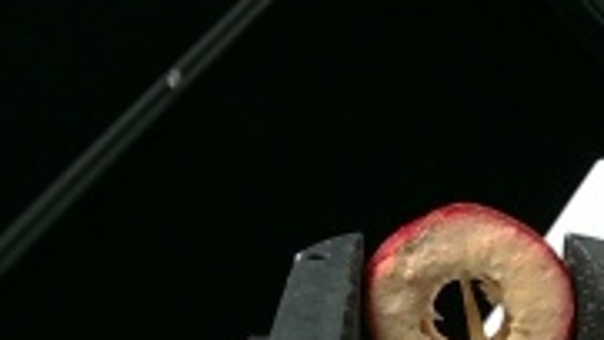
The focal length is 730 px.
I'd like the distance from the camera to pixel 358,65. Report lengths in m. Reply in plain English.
Pixel 358,65 lies at roughly 1.3 metres from the camera.
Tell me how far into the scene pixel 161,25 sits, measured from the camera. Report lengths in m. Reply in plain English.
In this image, the depth of pixel 161,25 is roughly 1.3 metres.
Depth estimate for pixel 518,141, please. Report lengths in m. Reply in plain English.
Pixel 518,141 has a depth from the camera of 1.4 metres.
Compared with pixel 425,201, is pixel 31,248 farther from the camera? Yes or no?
no
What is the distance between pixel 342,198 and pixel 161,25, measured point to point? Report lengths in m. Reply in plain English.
In the real scene, pixel 342,198 and pixel 161,25 are separated by 0.4 metres, point to point.
